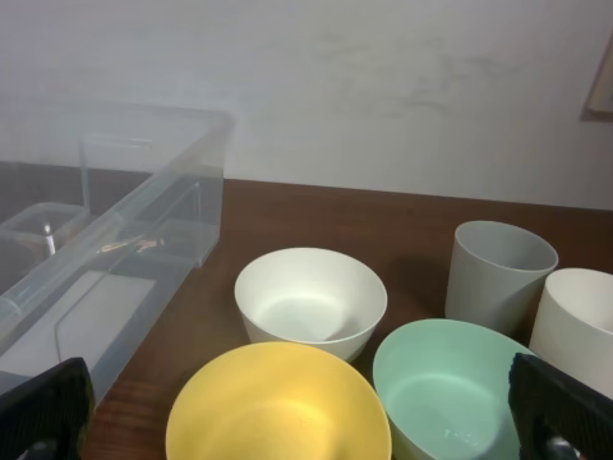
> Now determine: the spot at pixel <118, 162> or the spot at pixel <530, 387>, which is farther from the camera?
The spot at pixel <118, 162>.
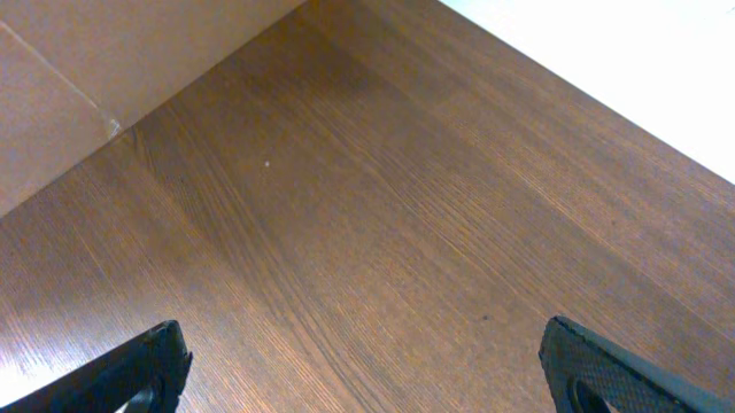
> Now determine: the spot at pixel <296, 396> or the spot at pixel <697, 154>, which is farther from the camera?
The spot at pixel <697, 154>.
